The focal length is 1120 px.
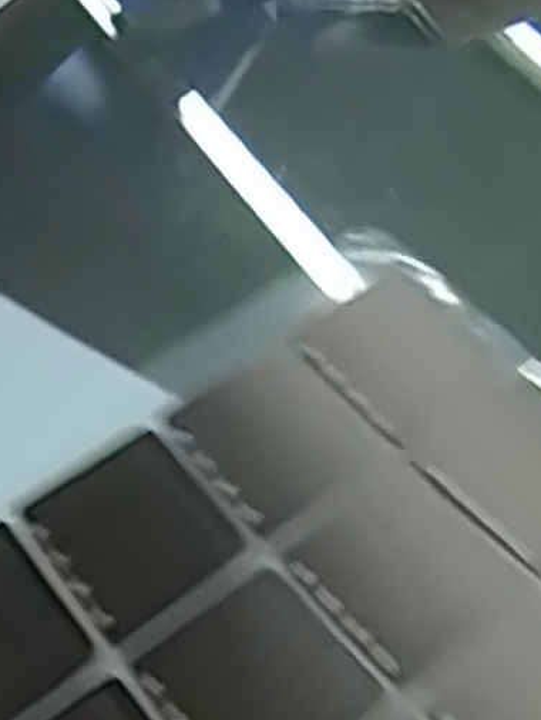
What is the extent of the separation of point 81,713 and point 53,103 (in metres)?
1.51

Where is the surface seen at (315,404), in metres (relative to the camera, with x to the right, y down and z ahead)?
(0.014, 0.014, 0.359)

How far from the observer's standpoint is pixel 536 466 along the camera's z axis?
35.5 cm

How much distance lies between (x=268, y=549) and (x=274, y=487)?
0.069 ft

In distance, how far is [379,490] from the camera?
0.34 meters

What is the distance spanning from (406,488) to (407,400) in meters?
0.04

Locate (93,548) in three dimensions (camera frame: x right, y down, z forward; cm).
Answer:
(-5.2, 5.5, 32.7)

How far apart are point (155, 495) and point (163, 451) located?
0.59 inches

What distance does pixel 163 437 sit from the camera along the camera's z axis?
0.35m

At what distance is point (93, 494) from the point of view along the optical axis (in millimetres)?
337

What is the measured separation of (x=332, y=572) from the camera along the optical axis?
32.4cm

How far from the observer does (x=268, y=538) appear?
33.0 centimetres

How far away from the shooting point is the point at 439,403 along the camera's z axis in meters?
0.37

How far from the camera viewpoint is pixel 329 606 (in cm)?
31.6

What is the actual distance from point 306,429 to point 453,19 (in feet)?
0.84

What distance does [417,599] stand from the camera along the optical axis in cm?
31.8

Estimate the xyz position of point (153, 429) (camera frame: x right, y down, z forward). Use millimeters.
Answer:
(-37, 22, 350)
